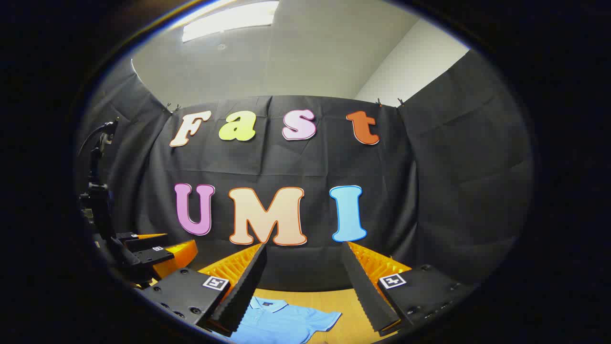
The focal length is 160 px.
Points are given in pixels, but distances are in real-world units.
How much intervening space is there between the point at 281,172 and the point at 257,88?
2.517 meters

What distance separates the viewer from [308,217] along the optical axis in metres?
0.648

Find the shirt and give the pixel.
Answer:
(281, 321)

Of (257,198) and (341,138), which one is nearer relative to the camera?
(257,198)

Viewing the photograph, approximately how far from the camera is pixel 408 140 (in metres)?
0.907

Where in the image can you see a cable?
(95, 131)

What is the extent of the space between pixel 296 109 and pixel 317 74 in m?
1.987

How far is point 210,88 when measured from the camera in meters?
1.904

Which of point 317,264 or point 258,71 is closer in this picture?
point 317,264

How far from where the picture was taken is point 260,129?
790 millimetres

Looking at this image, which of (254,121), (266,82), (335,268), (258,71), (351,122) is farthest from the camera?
(266,82)

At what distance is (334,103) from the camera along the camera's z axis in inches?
37.94

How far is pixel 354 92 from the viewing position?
104.87 inches

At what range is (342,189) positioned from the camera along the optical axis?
2.306ft

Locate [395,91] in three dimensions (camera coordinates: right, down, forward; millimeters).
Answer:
(1105, -1193, 1378)

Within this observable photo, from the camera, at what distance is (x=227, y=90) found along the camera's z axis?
6.957ft

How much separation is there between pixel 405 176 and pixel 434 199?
0.246 m

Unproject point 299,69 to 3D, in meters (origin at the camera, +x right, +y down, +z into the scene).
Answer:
(-0.113, -2.036, 1.962)

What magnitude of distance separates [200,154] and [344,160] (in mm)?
775
